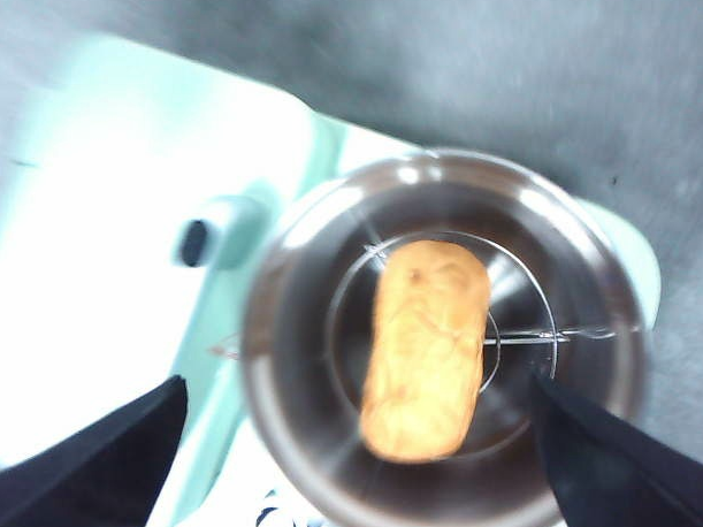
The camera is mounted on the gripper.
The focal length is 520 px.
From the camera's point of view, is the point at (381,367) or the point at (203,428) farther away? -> The point at (203,428)
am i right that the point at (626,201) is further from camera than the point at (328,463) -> Yes
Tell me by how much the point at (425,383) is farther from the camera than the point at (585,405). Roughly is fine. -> 4 inches
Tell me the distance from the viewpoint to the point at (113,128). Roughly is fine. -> 12 inches
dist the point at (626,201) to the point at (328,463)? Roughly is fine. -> 9 inches
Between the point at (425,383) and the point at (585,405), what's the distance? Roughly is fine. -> 4 inches
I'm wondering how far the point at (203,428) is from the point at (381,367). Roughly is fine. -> 5 inches
